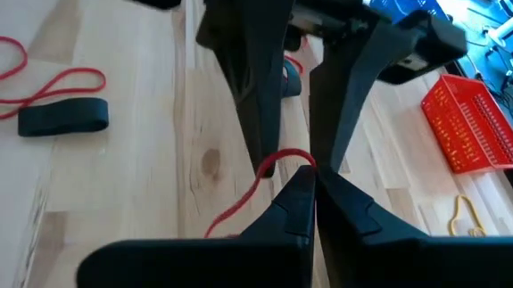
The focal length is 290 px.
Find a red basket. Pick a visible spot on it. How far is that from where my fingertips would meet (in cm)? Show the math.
Where the fingertips would meet: at (318, 177), depth: about 10.9 cm
Red basket: at (472, 110), depth: about 47.9 cm
Forward = object depth - fingertip depth = 47.9 - 10.9 = 37.0 cm
Right of the fingertips: about 29.2 cm
Down from the fingertips: about -4.8 cm
Total distance = sqrt(forward^2 + right^2 + down^2) = sqrt(37.0^2 + 29.2^2 + (-4.8)^2) = 47.4 cm
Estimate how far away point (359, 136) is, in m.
0.362
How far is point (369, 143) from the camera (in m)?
0.364
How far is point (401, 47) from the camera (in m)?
0.138
